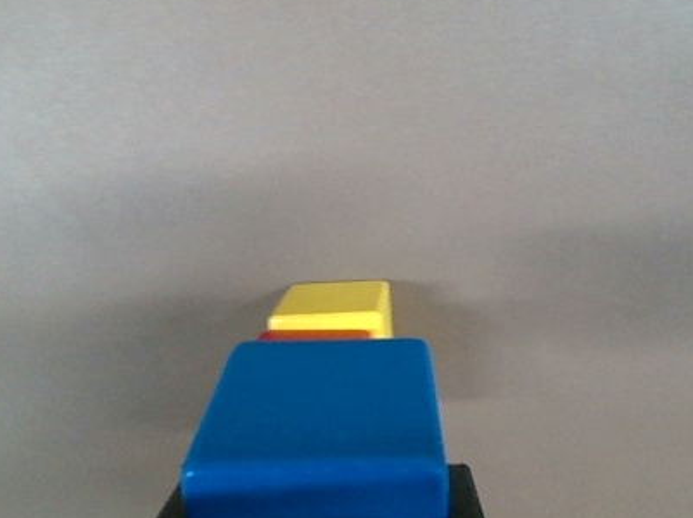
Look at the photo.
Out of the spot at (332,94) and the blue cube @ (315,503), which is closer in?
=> the blue cube @ (315,503)
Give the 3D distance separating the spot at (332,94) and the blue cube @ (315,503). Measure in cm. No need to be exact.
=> 22 cm
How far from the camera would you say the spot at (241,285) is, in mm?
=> 343 mm
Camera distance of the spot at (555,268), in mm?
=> 320 mm
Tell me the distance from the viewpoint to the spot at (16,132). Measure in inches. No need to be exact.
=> 13 in
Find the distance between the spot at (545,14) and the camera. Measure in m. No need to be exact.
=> 0.29 m
